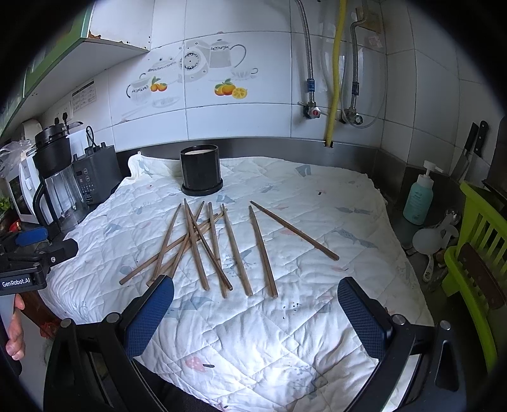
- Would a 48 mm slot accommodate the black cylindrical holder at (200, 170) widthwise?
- no
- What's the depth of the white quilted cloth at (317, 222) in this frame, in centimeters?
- 37.4 cm
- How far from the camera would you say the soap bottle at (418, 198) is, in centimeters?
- 34.8 cm
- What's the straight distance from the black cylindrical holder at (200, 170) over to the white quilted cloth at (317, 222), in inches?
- 11.6 in
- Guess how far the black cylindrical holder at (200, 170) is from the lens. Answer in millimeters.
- 449 mm
